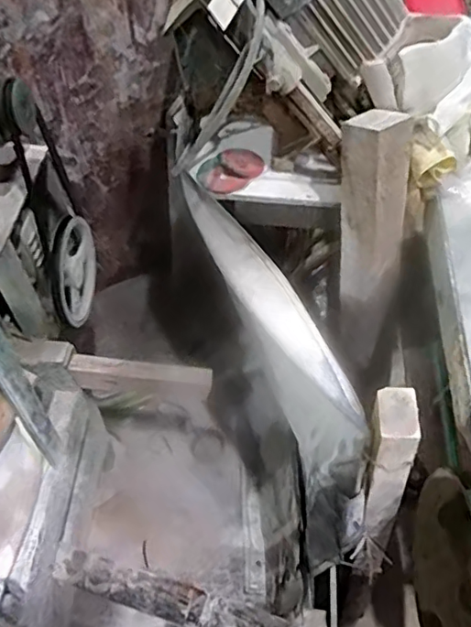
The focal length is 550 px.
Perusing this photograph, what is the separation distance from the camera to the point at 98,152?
137.1cm

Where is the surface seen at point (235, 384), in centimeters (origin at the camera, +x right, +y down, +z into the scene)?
(0.2, 19.7, 149.6)

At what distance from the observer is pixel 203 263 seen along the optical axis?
179.3 centimetres

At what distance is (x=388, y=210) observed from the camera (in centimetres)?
92.5

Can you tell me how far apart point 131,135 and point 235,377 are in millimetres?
665

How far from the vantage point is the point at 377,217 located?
0.929 meters

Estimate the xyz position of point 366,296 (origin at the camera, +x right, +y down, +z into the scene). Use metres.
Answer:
(0.246, -0.031, 1.029)

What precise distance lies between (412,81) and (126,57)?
638 millimetres

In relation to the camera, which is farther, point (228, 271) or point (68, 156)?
point (68, 156)

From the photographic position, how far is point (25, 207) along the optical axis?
0.959m

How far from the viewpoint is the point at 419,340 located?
1071mm

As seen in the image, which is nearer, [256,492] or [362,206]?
[362,206]

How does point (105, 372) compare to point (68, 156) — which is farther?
point (68, 156)

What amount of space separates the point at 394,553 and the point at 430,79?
98.7 centimetres

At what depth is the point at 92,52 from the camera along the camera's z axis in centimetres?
117.0

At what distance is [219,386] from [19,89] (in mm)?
913

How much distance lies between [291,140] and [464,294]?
46.2 centimetres

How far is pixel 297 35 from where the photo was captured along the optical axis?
0.915 m

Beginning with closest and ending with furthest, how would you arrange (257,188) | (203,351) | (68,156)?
1. (257,188)
2. (68,156)
3. (203,351)

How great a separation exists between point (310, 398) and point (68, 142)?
803mm

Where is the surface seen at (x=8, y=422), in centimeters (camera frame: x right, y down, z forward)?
(-40.1, 19.4, 97.5)

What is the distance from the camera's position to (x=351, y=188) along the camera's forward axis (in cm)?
93.3

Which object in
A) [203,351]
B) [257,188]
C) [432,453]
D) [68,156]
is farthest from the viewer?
[203,351]
